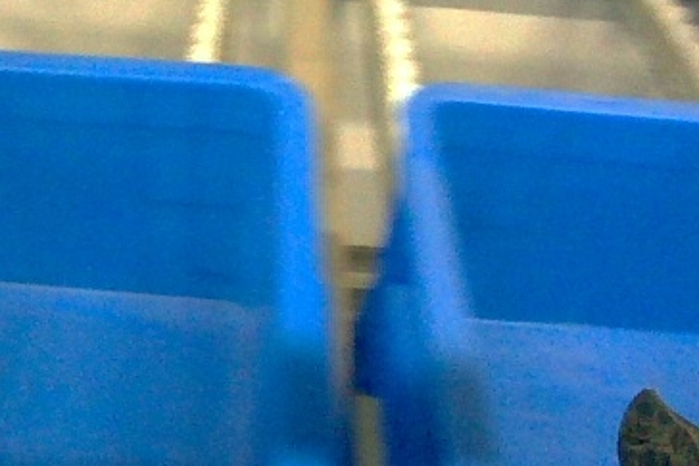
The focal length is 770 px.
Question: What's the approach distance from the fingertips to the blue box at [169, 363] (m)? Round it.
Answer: Roughly 0.26m.

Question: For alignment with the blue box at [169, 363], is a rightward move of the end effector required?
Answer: No.

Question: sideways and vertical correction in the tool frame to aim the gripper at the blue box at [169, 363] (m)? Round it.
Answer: Left: 0.05m and down: 0.20m.

